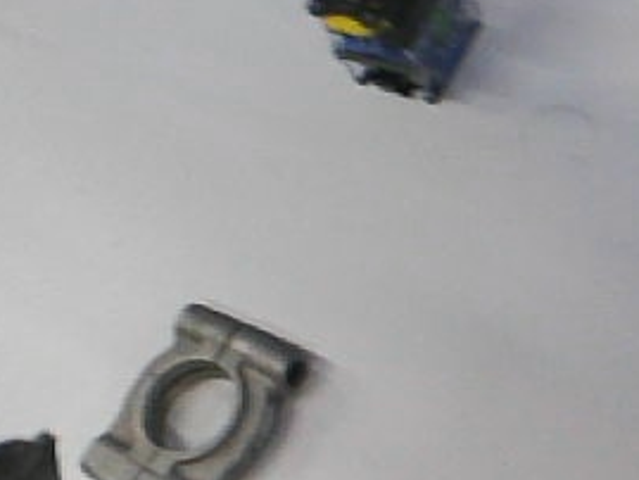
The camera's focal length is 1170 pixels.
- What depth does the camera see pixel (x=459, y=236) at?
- Around 0.314 metres
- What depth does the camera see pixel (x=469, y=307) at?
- Around 0.301 metres
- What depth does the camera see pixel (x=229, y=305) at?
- Around 0.329 metres
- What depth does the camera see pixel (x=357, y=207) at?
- Around 0.331 metres
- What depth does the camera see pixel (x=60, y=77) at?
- Around 0.405 metres
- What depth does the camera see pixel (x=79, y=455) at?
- Around 0.319 metres
